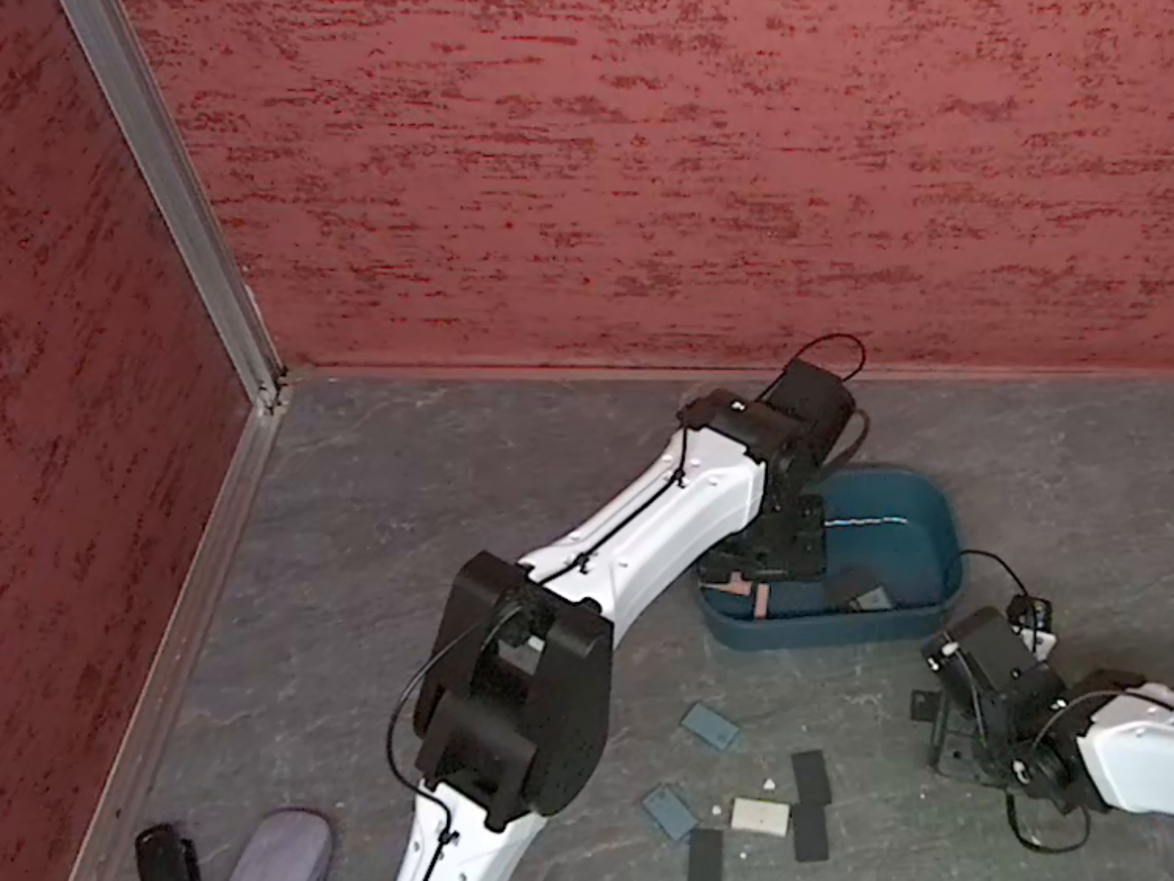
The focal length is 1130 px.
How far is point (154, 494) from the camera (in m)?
1.063
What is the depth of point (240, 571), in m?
1.081
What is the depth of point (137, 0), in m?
0.942
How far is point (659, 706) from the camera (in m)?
0.988
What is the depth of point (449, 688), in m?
0.621
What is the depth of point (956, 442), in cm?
118.6
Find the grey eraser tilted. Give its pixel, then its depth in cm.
(989, 866), 89.6 cm
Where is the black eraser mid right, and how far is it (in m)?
(862, 587), 1.018 m
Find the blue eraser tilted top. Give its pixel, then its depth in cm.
(713, 728), 96.2 cm
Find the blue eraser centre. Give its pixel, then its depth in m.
(666, 806), 0.917 m
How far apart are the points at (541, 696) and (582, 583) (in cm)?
6.4
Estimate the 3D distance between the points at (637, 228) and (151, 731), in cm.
64.0
